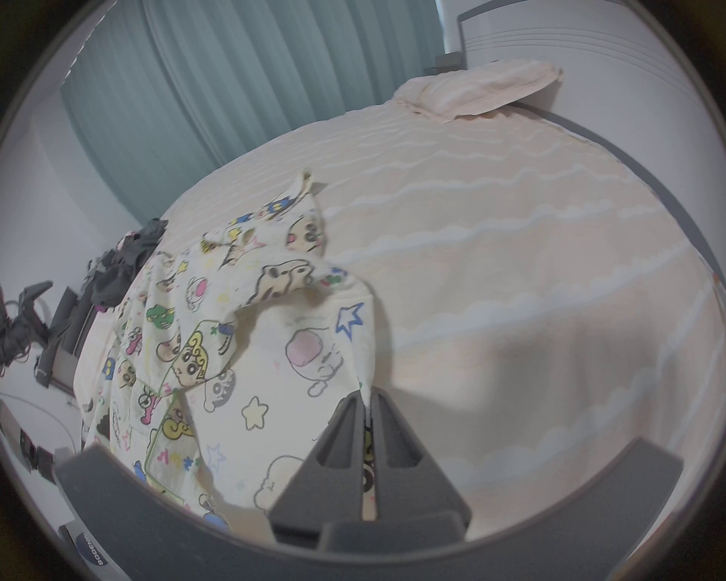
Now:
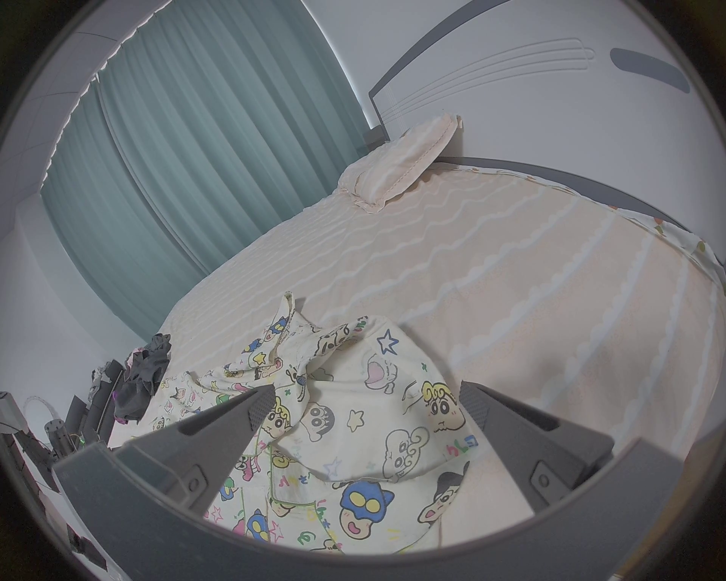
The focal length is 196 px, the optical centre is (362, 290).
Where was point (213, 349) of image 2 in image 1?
[205, 230]
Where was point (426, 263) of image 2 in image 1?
[511, 179]
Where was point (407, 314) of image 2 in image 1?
[486, 222]
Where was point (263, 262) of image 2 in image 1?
[287, 151]
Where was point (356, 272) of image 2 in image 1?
[410, 165]
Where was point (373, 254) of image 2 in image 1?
[436, 153]
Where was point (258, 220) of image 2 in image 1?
[291, 117]
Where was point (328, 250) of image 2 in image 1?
[373, 142]
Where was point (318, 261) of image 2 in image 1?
[358, 151]
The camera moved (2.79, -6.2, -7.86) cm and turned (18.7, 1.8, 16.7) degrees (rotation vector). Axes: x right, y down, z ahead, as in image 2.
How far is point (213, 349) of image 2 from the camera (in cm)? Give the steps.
Match in image 1: (205, 230)
Lens distortion: too large to triangulate
Estimated depth ≈ 39.4 cm
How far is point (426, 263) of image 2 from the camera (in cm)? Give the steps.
Match in image 1: (511, 179)
Lens distortion: too large to triangulate
Estimated depth ≈ 28.5 cm
